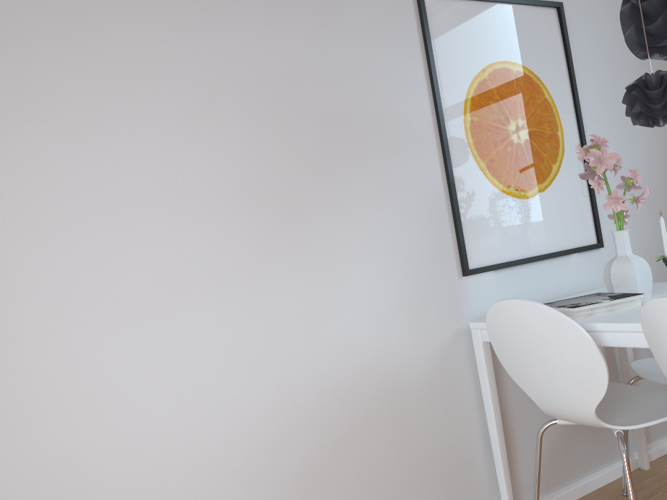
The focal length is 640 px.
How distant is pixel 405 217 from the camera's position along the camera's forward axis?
2226 millimetres

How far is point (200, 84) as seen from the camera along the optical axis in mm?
1864

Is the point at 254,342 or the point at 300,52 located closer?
the point at 254,342

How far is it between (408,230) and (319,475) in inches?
33.8

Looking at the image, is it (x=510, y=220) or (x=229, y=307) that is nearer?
(x=229, y=307)

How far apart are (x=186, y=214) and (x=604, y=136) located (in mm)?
1957

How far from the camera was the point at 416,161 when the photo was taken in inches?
89.6

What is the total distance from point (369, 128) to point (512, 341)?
2.74 feet

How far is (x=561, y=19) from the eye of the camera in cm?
276

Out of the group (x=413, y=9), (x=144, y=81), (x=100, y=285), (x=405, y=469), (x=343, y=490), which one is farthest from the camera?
(x=413, y=9)

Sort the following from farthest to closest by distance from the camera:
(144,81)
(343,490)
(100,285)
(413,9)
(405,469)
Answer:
(413,9), (405,469), (343,490), (144,81), (100,285)

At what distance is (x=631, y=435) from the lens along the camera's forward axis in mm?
2767

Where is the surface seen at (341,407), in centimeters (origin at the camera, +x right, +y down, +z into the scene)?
(2, 50, 202)

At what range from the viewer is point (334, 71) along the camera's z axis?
2.12m

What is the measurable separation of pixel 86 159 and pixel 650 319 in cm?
149

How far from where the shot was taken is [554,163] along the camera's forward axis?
2652mm

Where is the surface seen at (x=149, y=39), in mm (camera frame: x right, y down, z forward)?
(-520, -597, 1794)

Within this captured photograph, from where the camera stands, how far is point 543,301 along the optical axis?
8.39 feet

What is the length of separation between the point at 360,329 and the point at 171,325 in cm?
63

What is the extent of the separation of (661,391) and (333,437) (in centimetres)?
113

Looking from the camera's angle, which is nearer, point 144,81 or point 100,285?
point 100,285

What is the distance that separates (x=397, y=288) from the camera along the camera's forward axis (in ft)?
7.15

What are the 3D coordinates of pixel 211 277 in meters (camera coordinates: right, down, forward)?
(-0.35, 0.08, 1.83)
